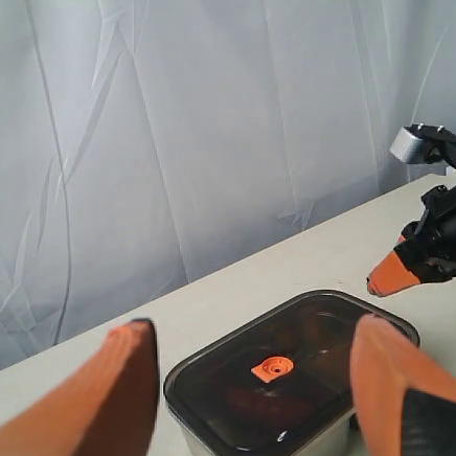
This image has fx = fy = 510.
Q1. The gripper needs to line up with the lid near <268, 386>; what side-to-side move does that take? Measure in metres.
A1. It's 0.015 metres to the right.

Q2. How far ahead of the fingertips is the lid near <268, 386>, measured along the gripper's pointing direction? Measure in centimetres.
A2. Something like 28.1 centimetres.

